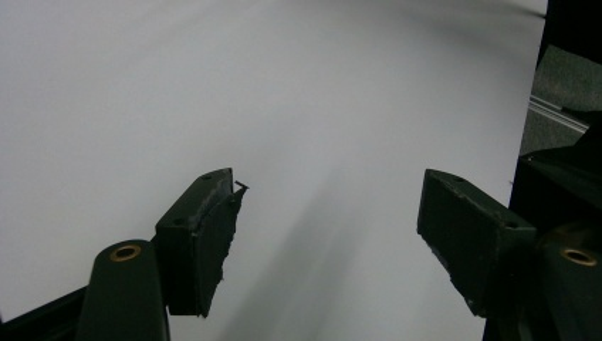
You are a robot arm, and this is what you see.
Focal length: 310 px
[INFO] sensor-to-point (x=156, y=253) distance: 2.7 inches
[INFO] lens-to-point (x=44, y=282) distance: 6.4 inches
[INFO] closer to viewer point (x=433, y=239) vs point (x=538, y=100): point (x=433, y=239)
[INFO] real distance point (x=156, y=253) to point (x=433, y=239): 3.1 inches
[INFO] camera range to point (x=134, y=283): 2.3 inches
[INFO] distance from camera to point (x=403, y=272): 7.3 inches
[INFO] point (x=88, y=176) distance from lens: 7.7 inches
